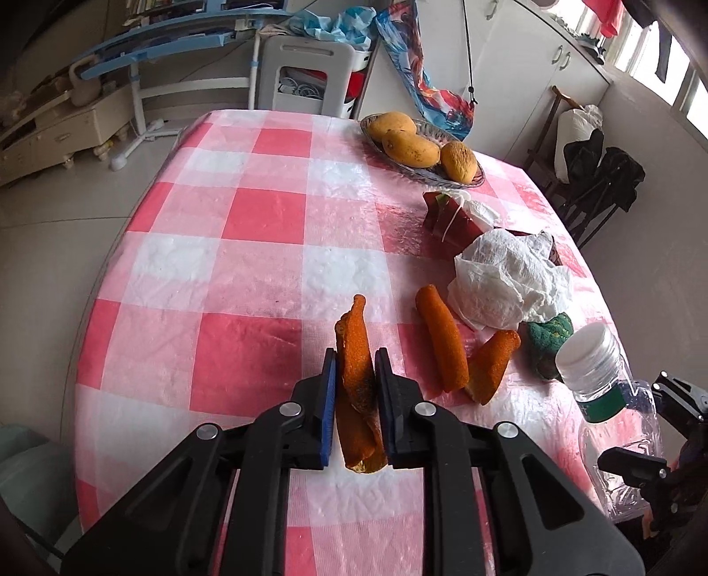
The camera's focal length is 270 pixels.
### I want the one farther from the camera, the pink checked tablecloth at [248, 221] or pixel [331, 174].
Pixel [331, 174].

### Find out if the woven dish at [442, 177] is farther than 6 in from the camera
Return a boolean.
True

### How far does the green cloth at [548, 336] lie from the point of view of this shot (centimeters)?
About 15.3 cm.

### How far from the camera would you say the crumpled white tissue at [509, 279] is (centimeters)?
About 15.3 cm.

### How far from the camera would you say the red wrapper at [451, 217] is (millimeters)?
About 178 mm.

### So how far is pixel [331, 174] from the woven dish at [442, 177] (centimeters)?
About 12.3 cm.

